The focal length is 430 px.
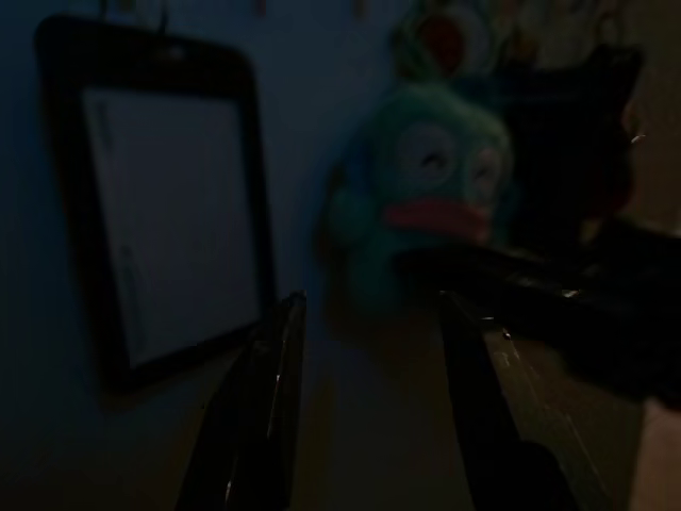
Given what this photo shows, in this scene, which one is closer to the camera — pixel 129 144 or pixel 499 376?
pixel 499 376

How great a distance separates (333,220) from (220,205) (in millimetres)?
47

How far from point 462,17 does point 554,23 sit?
2.75 inches

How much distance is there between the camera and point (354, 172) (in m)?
0.177

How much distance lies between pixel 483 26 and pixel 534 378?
18.1 cm

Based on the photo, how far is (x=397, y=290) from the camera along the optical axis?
7.19 inches

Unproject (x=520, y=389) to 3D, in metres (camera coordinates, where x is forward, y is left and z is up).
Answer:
(0.073, -0.029, -0.022)

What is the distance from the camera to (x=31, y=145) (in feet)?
0.398

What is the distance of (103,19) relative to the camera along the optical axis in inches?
4.67

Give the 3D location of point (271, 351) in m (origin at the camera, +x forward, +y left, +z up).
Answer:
(0.083, 0.014, -0.018)

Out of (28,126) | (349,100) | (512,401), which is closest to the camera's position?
(512,401)

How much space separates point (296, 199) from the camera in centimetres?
17.5

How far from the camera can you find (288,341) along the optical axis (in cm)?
8.9

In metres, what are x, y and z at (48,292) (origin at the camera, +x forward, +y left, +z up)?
(0.131, 0.091, -0.010)

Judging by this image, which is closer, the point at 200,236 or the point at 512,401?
the point at 512,401

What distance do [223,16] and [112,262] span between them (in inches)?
3.43

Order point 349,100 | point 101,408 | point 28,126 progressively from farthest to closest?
point 349,100 > point 101,408 > point 28,126

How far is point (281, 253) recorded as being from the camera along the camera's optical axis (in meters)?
0.177

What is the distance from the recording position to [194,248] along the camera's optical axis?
149mm

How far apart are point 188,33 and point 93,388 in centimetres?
11.8

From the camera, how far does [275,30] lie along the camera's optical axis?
0.154 meters

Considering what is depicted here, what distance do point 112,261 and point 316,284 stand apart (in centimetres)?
8.3
